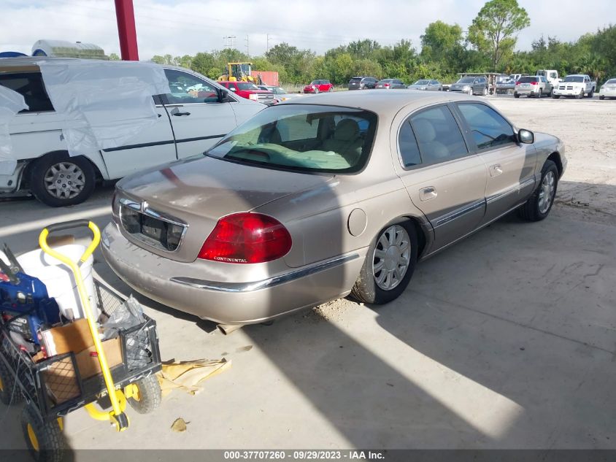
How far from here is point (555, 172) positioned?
5670 millimetres

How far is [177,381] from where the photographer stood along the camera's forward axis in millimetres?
2863

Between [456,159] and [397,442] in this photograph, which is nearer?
[397,442]

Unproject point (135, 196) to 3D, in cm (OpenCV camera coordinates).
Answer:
(-112, -22, 330)

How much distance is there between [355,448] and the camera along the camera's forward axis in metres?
2.41

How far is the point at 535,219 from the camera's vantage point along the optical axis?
18.3ft

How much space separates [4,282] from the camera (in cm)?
250

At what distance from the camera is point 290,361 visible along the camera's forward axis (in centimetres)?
309

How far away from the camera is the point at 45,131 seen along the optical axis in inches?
237

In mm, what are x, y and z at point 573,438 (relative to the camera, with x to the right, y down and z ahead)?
(1276, 997, 2460)

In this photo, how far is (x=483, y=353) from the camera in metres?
3.16

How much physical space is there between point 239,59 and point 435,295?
7805cm

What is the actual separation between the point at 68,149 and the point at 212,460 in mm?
4944

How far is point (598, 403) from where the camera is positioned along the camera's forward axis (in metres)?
2.69

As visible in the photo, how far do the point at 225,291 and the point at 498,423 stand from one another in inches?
61.3

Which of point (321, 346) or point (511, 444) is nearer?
point (511, 444)

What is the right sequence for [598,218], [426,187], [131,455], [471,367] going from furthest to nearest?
1. [598,218]
2. [426,187]
3. [471,367]
4. [131,455]

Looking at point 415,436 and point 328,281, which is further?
point 328,281

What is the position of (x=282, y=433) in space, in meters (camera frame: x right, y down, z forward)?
(-0.13, 0.99, 2.50)

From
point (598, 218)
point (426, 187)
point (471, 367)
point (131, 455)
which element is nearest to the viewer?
point (131, 455)

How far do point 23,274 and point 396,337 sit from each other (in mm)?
2190

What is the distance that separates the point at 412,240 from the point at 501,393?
1.31 meters

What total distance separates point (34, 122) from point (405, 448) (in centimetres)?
557
